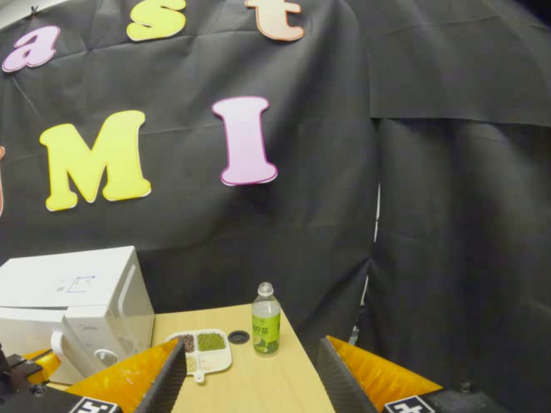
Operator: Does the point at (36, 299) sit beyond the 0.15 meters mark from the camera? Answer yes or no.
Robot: yes
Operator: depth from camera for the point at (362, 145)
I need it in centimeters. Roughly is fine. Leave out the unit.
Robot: 85
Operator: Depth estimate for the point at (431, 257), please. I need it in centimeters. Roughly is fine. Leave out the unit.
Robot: 69
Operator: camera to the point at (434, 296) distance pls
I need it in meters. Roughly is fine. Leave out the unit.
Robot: 0.67
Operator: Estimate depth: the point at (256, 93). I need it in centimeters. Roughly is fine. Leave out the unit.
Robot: 76
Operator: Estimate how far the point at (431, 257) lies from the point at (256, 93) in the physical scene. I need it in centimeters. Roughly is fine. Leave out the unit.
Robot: 76
